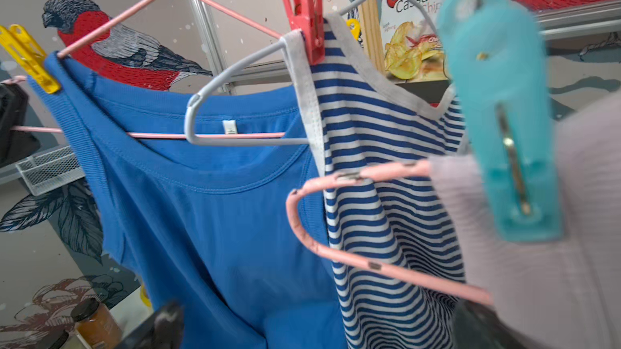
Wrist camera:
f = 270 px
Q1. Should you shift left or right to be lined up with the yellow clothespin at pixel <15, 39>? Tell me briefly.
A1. Should be left.

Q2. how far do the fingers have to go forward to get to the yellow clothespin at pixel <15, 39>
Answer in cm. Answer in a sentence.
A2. That'd be 17.1 centimeters.

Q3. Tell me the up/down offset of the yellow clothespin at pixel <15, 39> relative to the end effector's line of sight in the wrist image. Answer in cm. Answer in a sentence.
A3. Moving 7.0 centimeters up aligns it.

